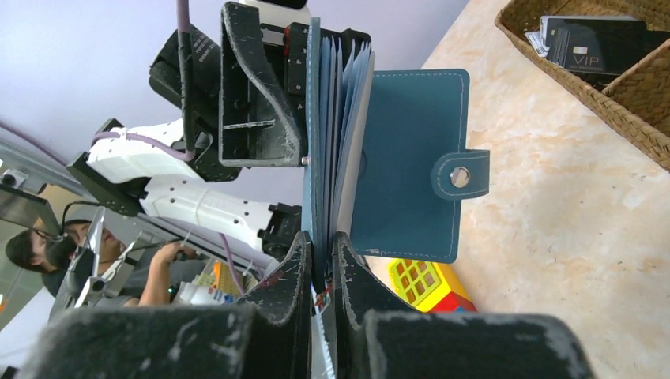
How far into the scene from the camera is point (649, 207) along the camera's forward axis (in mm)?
255

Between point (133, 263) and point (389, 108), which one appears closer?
point (389, 108)

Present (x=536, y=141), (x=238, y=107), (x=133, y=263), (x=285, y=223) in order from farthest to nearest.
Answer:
1. (x=133, y=263)
2. (x=285, y=223)
3. (x=536, y=141)
4. (x=238, y=107)

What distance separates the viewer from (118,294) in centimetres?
83.4

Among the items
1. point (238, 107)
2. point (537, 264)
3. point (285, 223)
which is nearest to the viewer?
point (238, 107)

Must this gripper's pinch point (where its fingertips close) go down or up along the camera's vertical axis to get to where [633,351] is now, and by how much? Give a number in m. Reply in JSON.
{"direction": "down", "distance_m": 0.085}

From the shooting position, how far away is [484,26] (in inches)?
23.71

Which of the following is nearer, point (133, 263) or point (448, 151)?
point (448, 151)

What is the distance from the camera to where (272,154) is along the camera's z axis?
0.621 feet

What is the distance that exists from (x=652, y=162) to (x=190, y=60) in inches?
14.83

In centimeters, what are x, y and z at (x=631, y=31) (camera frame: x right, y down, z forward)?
(28.1, -15.2, 32.0)

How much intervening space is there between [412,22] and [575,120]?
0.505 meters

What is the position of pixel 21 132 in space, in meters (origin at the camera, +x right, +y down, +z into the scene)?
(-0.642, -0.122, 0.691)

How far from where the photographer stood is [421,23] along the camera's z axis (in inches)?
29.55

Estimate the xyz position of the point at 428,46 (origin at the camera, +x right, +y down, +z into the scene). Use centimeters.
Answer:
(21.2, -32.9, 77.3)

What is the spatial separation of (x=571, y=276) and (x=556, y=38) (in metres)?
0.234

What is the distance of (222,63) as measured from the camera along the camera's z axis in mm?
210

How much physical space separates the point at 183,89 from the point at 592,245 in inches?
13.94

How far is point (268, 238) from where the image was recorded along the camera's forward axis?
506 millimetres

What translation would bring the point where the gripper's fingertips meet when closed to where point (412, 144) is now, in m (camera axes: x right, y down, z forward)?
(0.042, -0.044, 0.020)

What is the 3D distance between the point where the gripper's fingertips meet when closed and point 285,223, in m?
0.381

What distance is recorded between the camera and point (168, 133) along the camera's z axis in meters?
0.395

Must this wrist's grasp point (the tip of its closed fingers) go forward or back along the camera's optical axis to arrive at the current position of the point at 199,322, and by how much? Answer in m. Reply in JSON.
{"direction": "back", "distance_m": 0.117}

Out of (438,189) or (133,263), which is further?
(133,263)

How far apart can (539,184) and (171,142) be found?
397mm

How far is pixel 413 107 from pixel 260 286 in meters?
0.120

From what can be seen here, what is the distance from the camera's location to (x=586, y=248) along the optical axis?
0.277 meters
